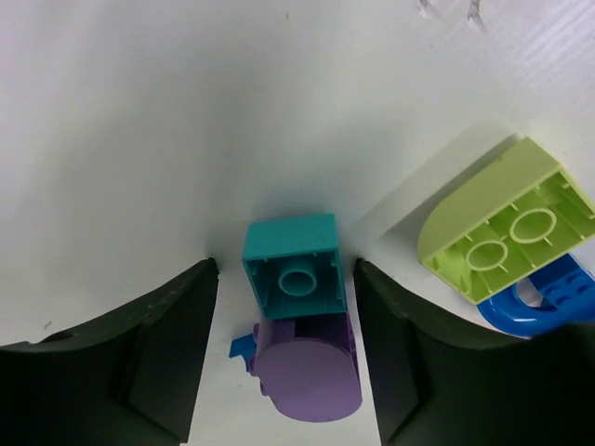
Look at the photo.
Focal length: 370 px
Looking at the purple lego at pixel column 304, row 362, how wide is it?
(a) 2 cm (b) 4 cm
(b)
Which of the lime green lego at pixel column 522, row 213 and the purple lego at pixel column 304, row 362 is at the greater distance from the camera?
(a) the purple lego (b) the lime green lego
(a)
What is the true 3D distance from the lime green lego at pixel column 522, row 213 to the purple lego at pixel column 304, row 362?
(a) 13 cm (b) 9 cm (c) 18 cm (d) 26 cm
(b)
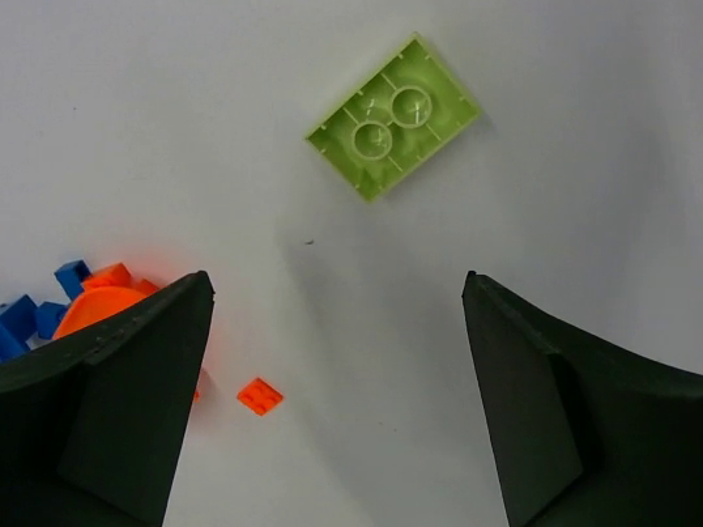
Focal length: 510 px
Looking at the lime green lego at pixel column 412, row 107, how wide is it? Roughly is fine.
3 cm
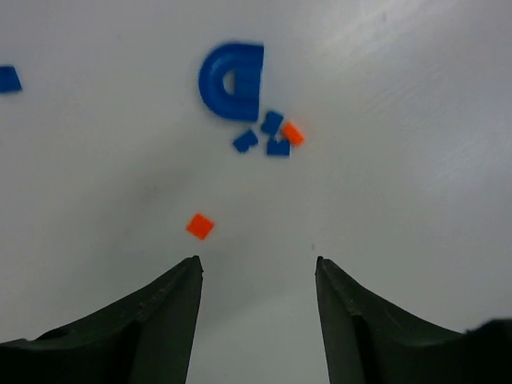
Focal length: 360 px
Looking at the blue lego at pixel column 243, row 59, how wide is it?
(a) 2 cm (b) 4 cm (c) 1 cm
(b)
